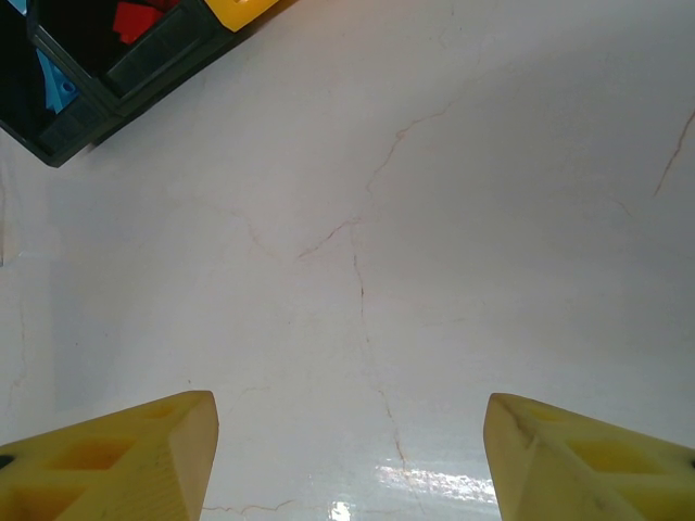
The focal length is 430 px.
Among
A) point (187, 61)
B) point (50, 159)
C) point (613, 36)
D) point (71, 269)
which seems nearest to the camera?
point (613, 36)

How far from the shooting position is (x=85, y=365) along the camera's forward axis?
382 mm

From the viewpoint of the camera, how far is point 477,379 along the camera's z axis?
17.3cm

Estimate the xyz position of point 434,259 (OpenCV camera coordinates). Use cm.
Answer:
(3.9, 0.0, 18.5)

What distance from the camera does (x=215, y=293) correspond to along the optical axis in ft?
0.898

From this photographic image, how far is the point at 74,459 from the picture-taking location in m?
0.069

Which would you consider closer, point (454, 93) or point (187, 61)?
point (454, 93)

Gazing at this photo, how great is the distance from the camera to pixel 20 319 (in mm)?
483

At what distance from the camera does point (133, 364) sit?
33.2cm

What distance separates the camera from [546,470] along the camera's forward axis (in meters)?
0.067

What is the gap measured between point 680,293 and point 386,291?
109 millimetres

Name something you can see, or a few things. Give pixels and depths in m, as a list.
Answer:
- black bins (99, 88): 0.282 m

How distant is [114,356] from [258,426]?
175mm

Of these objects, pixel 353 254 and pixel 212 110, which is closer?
pixel 353 254

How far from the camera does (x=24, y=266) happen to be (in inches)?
18.87

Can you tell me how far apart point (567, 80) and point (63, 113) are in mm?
340

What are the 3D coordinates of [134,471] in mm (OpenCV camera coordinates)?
(-31, 31, 61)

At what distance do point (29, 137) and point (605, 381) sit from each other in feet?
1.423
